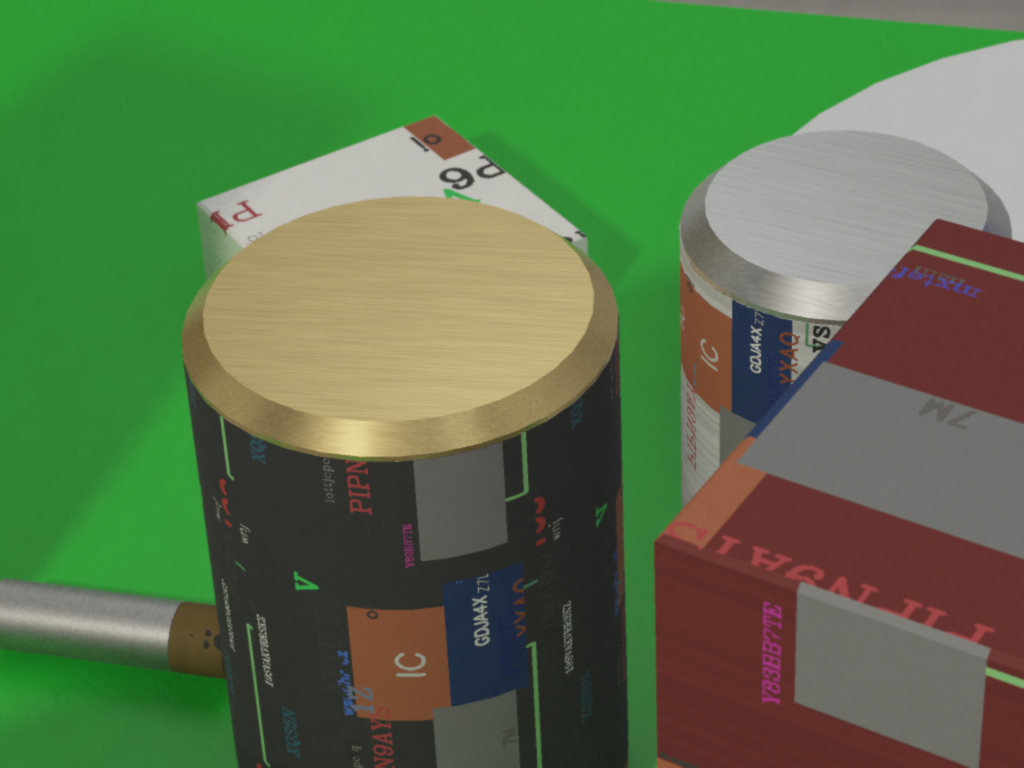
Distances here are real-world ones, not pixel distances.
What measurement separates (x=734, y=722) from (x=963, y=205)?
17.6 cm

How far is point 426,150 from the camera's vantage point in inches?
26.98

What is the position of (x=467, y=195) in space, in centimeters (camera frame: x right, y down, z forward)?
(-1.0, -4.4, 66.9)

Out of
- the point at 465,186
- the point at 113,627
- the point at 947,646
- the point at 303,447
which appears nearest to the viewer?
the point at 947,646

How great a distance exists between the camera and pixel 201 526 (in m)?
0.615

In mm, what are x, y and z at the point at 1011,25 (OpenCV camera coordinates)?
(425, -305, 2456)

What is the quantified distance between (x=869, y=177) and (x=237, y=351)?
0.352 feet

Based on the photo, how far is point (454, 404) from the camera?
46.3 cm

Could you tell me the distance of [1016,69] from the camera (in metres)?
0.714

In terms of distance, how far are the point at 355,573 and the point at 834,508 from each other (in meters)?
0.188

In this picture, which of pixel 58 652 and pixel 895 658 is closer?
pixel 895 658

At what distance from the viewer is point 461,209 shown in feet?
1.670

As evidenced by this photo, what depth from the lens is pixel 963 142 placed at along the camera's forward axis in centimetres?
70.0

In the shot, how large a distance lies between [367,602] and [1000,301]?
0.584ft

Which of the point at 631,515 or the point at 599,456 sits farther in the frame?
the point at 631,515

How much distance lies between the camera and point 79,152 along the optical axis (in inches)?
29.10

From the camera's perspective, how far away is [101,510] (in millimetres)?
621
